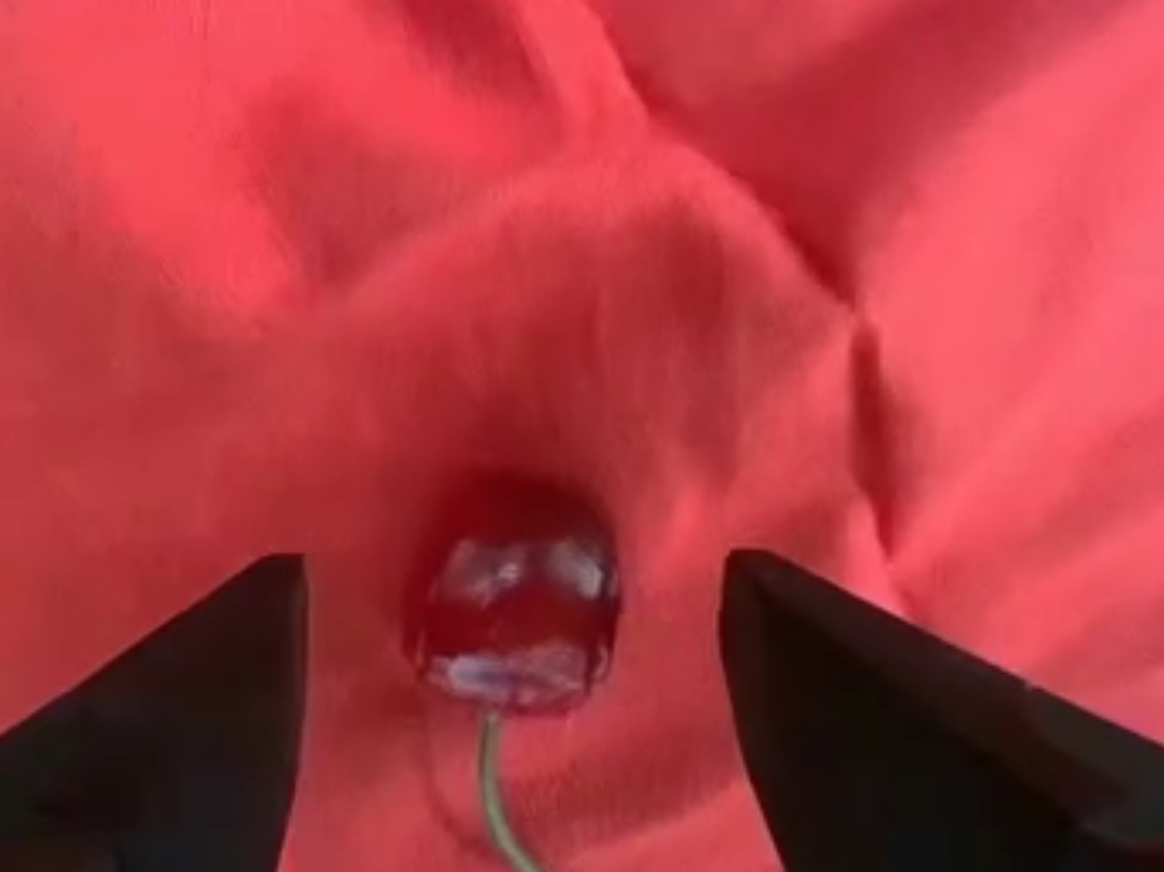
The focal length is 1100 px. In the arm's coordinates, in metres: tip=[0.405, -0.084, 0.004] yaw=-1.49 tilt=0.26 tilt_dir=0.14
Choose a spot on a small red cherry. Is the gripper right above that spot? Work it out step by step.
Small red cherry: at (514, 612)
Where the gripper would land: (531, 596)
Offset right in the image: about -0.003 m
Offset up in the image: about 0.001 m
Image right, in the arm's axes = (cos(yaw), sin(yaw)) = (cos(-1.49), sin(-1.49)) = (0.081, -0.997)
Image up, in the arm's axes = (-sin(yaw), cos(yaw)) = (0.997, 0.081)
Move = offset right * image right + offset up * image up = -0.003 * (0.081, -0.997) + 0.001 * (0.997, 0.081) = (0.001, 0.003) m
Target = tip + move = (0.405, -0.084) + (0.001, 0.003) = (0.406, -0.081) m
Length of the move = sqrt(0.001^2 + 0.003^2) = 0.003 m
Lined up (within 0.02 m)? 0.003 < 0.02, so yes
